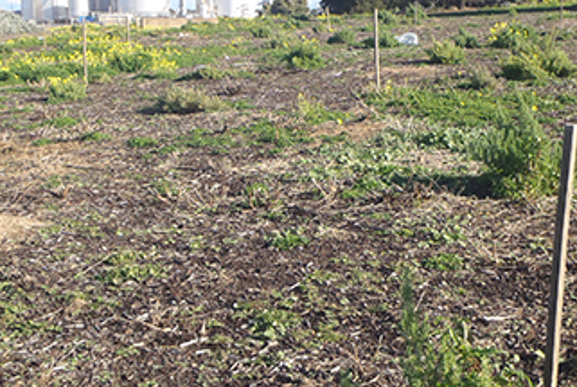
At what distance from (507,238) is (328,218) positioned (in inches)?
54.9

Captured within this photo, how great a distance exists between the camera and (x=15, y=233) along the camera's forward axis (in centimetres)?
648

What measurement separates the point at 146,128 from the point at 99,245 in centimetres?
536

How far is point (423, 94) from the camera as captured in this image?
39.3 feet

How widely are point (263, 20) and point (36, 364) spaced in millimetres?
33641

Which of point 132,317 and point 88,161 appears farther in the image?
point 88,161

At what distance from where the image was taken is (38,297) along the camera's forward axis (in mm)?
5126

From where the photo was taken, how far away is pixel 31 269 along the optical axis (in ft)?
18.5

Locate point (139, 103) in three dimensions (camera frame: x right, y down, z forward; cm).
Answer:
(-244, -147, 1382)

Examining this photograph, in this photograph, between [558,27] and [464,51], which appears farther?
[558,27]

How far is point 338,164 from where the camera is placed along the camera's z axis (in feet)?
26.9

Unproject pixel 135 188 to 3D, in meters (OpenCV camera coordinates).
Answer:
(-1.42, -0.05, 7.87)

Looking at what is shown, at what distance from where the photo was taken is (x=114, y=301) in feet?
16.5

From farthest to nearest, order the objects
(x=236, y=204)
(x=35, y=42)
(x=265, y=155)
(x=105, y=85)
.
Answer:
(x=35, y=42) → (x=105, y=85) → (x=265, y=155) → (x=236, y=204)

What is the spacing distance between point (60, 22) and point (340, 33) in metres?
47.0

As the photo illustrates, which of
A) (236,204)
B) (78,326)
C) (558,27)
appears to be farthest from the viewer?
(558,27)

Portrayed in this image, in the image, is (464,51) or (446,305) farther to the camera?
(464,51)

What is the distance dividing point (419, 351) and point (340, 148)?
6.03 m

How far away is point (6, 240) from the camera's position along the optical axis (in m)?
6.29

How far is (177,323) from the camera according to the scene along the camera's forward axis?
4678 millimetres

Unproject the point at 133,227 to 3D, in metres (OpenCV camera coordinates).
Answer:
(-1.20, 0.26, 6.57)

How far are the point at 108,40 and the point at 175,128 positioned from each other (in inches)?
733

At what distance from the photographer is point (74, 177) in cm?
842
